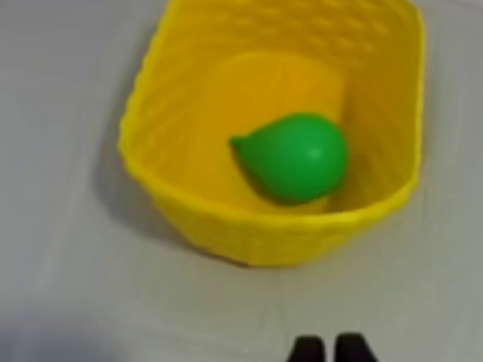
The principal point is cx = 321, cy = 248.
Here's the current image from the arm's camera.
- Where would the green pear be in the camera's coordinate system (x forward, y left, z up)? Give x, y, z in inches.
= 16.8, 0.7, 2.7
